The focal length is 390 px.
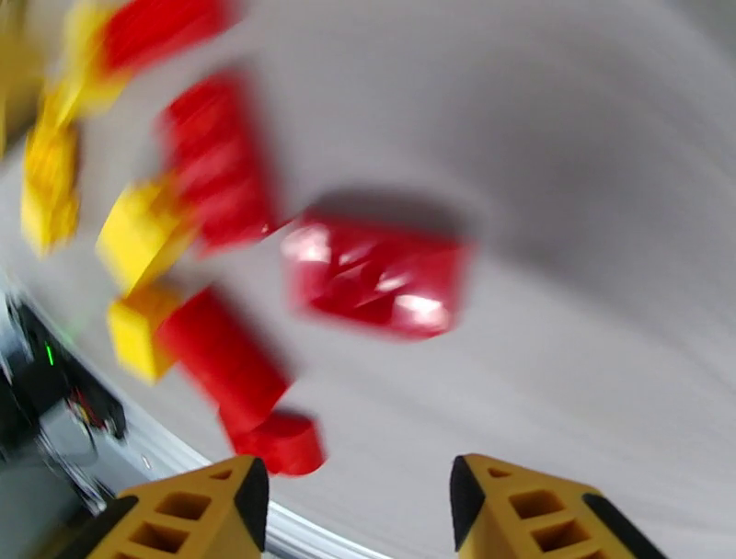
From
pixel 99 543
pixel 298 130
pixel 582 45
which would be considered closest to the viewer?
pixel 99 543

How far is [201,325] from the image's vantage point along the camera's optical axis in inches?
6.30

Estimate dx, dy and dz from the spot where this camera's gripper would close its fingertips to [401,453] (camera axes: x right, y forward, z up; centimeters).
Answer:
(1.6, 9.3, -3.7)

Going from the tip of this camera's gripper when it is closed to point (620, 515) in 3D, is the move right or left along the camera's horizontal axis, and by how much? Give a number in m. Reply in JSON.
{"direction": "right", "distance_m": 0.047}

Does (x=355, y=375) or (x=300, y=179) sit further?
(x=355, y=375)

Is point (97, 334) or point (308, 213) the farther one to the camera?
point (97, 334)

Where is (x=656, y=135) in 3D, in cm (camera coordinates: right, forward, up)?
(9.7, 9.2, 5.0)

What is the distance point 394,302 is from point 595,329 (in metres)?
0.079

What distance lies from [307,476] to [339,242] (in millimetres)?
164

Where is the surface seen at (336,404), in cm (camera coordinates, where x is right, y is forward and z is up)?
(-1.4, 18.1, -5.8)

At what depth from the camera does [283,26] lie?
117 millimetres

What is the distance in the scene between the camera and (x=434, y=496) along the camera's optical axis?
0.623 ft

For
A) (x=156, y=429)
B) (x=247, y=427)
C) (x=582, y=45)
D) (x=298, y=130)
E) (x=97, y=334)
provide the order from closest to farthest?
(x=582, y=45), (x=298, y=130), (x=247, y=427), (x=97, y=334), (x=156, y=429)

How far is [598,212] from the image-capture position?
0.363 feet

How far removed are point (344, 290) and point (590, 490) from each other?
0.313 ft

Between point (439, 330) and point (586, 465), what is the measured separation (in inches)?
4.61

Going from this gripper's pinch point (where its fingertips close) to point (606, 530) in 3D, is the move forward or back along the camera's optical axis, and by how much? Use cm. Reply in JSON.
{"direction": "back", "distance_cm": 4.3}

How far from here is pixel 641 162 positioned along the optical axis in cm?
9.8

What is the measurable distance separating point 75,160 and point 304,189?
0.170 metres

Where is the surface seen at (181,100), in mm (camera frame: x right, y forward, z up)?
(-68, 119, 68)

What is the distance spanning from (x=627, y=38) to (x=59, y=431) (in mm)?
734

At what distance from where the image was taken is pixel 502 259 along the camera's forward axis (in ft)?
0.422

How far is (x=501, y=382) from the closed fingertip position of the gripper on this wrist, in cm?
8.0

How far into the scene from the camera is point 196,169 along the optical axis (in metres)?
0.129

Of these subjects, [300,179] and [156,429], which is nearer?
[300,179]

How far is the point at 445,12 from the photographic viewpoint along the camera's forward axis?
10.0cm

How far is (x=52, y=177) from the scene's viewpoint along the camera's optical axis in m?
0.163
